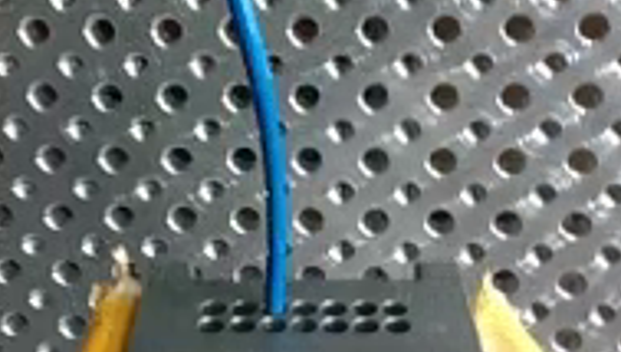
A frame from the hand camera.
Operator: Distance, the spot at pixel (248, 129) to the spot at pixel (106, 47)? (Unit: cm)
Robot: 5 centimetres.
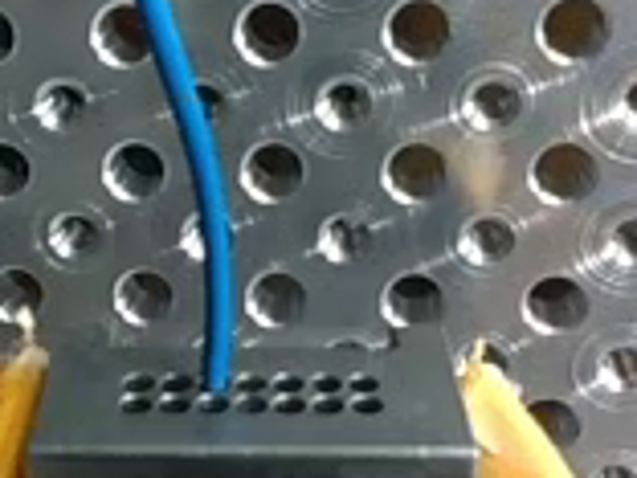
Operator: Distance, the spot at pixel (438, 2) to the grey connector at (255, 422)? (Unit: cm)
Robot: 7 centimetres.
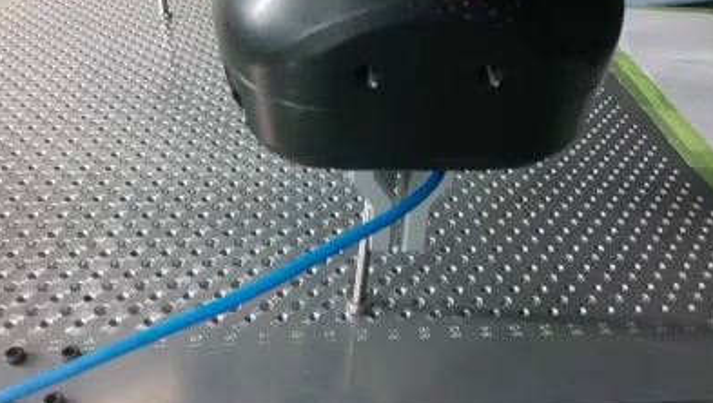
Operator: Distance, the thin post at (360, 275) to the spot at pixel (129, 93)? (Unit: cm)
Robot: 35 centimetres.
